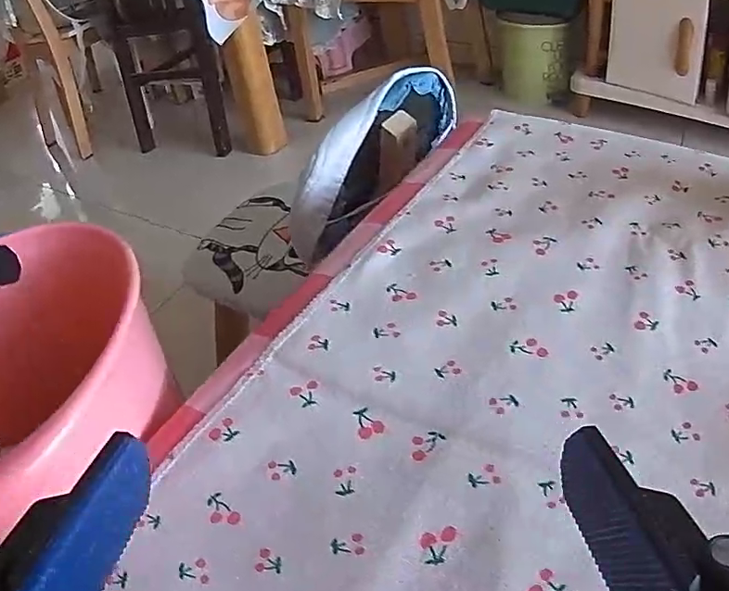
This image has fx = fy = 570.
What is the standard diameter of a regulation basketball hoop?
18 inches (about 46 cm)
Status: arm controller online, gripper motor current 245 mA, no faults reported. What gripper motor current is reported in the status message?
245 mA
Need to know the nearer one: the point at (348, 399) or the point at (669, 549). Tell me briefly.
The point at (669, 549) is in front.
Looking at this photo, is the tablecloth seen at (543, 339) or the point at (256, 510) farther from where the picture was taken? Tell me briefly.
It would be the tablecloth seen at (543, 339).
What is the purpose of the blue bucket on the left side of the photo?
The bucket is pink, not blue.
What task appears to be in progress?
The gripper is open and holding nothing over the cloth, so no specific task is evident.
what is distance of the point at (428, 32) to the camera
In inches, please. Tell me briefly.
The point at (428, 32) sits about 50.2 in away.
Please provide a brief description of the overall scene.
The photo shows an indoor room in which a surface covered with a cherry-patterned cloth fills much of the foreground. A bucket stands to the left, and a stool with a cat-like drawing on its seat is beside the covered surface. Wooden furniture, a green bin and a pale cabinet are visible in the background.
